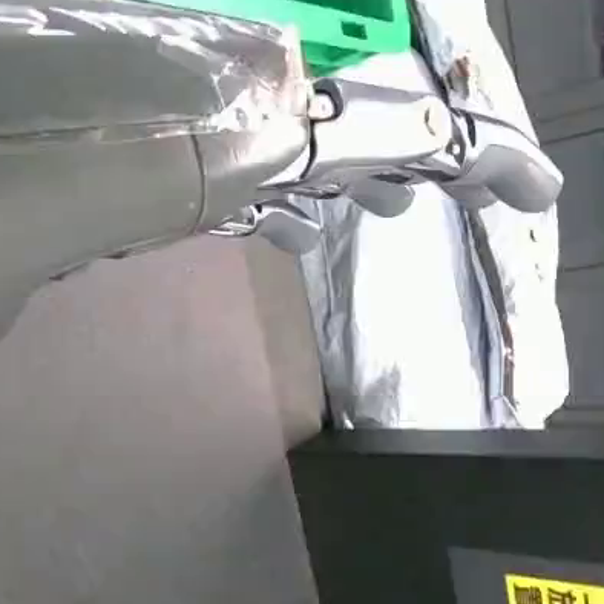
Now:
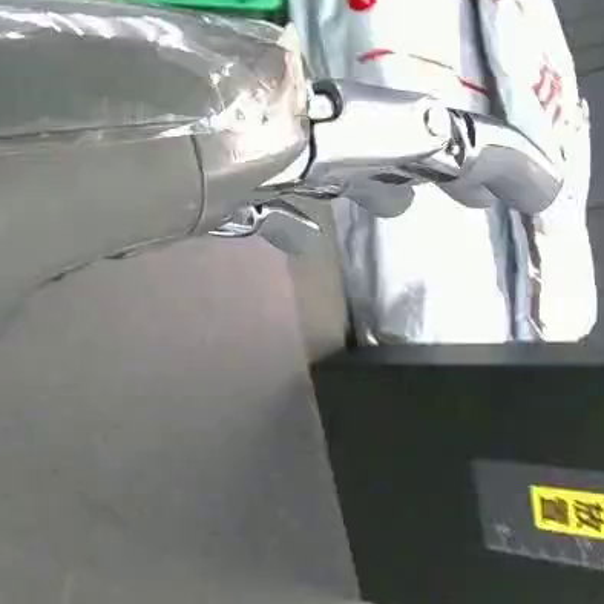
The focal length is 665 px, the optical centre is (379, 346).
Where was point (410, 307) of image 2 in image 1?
[385, 392]
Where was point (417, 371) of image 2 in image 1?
[396, 459]
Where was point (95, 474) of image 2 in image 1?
[73, 574]
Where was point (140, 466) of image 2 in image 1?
[118, 563]
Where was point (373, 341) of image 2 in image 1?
[349, 424]
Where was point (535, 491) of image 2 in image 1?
[510, 579]
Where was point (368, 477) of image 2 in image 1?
[346, 563]
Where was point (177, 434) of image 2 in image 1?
[155, 528]
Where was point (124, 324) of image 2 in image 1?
[105, 421]
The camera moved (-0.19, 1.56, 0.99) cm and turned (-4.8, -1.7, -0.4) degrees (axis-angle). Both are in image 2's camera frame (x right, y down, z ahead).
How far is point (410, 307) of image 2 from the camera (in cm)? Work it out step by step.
Match in image 1: (385, 392)
Lens distortion: small
With the camera's turn undone = (385, 392) rotated by (4.8, 1.7, 0.4) degrees = (405, 336)
Parallax in y = 336 - 307 = 29 px
Pixels from centre = 336 - 346 = -10 px
Depth = (focal length × move down - pixels from centre × move ahead) / parallax = (665 × 1.56 - (-10) × 0.99) / 29 = (1037.4 - (-9.9)) / 29 = 1047.3 / 29 = 36.1 cm
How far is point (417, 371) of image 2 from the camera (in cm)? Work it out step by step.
Match in image 1: (396, 459)
Lens distortion: small
With the camera's turn undone = (396, 459) rotated by (4.8, 1.7, 0.4) degrees = (415, 403)
Parallax in y = 403 - 371 = 32 px
Pixels from centre = 403 - 346 = 57 px
Depth = (focal length × move down - pixels from centre × move ahead) / parallax = (665 × 1.56 - 57 × 0.99) / 32 = (1037.4 - 56.43) / 32 = 980.97 / 32 = 30.7 cm
